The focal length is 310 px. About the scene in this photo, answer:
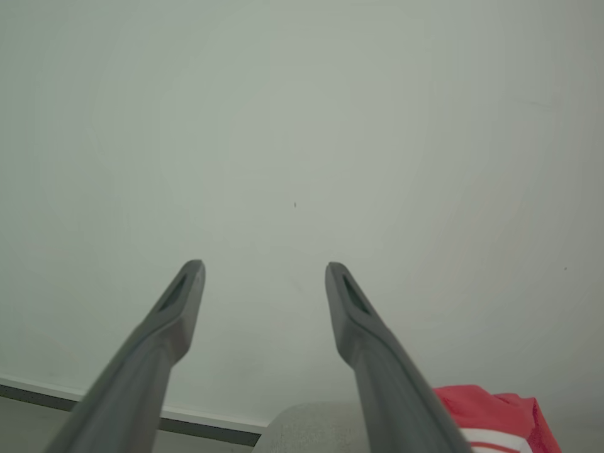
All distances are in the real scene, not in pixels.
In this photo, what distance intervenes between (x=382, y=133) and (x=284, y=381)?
1.827 feet

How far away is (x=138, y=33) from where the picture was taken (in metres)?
0.545

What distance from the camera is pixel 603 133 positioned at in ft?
1.924

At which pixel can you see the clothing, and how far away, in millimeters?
[490, 408], 249 millimeters

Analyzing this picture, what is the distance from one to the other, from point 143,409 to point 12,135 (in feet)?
2.594

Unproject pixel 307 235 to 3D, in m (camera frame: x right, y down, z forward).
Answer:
(0.007, 0.019, 0.615)

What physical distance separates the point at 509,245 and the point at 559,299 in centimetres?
16.0

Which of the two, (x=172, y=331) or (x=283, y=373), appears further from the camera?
(x=283, y=373)

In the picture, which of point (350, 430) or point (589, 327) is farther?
point (589, 327)

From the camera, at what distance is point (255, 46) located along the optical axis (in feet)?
1.823

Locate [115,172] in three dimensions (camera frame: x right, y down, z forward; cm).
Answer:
(-37.5, -11.0, 58.7)

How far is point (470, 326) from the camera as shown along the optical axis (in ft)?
2.131

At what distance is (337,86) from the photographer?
0.570 m

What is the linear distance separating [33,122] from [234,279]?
51.4 centimetres

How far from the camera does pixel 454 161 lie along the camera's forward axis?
23.44 inches

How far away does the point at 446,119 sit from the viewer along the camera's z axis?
583mm

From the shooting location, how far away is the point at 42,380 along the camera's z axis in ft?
2.160
